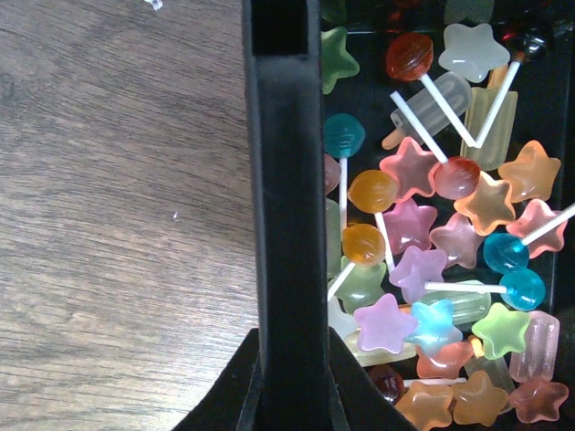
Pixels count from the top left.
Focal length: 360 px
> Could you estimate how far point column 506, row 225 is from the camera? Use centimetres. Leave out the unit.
12.4
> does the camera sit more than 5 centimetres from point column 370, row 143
Yes.
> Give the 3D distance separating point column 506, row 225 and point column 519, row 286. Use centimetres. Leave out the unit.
2.2
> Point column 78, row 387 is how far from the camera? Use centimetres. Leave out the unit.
13.2
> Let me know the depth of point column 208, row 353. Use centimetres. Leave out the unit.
13.4
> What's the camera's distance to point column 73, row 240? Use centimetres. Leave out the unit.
12.4
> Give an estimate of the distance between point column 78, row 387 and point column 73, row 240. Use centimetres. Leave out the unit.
5.6
